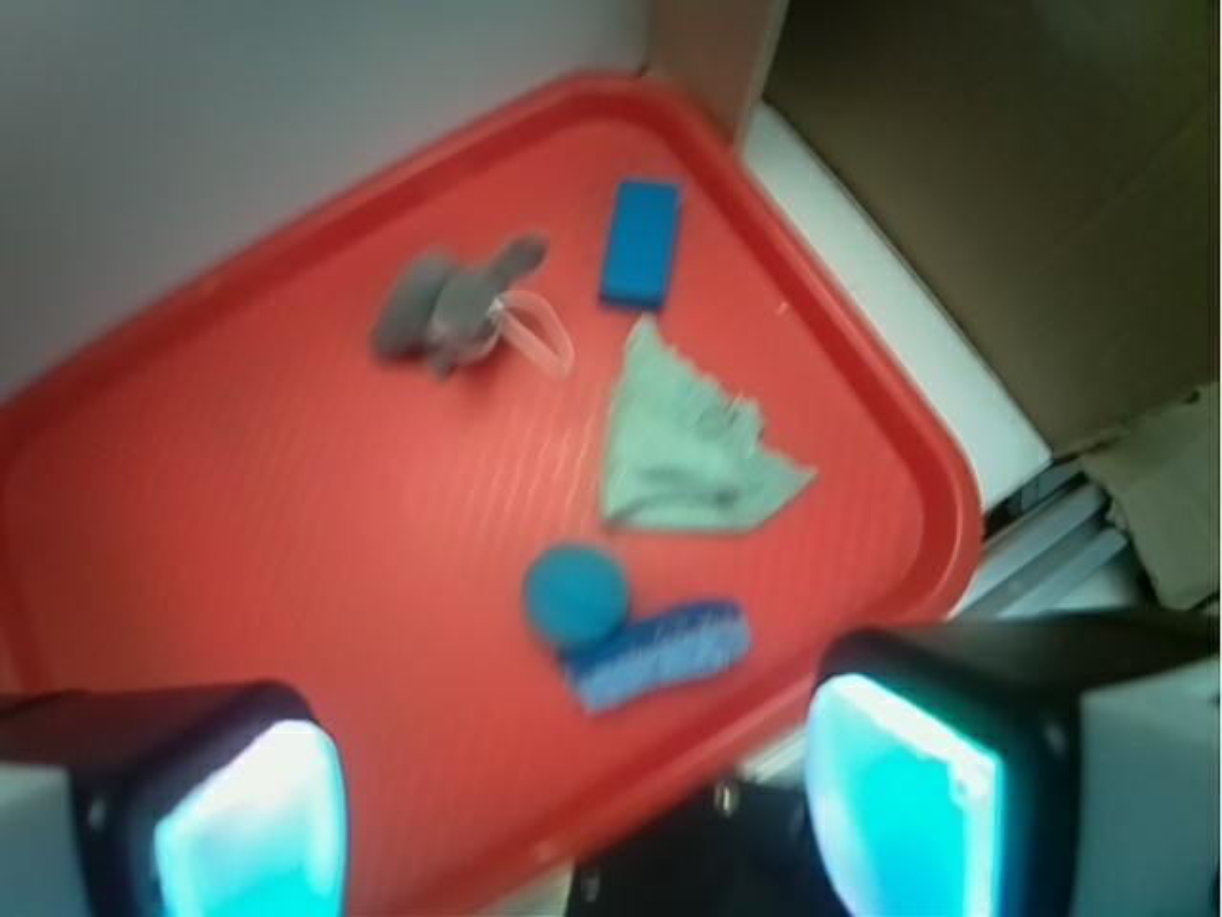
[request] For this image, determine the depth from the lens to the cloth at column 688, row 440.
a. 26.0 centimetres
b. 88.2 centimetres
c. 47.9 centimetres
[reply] a.
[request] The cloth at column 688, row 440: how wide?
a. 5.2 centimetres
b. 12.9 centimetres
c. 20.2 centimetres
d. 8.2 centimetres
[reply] d.
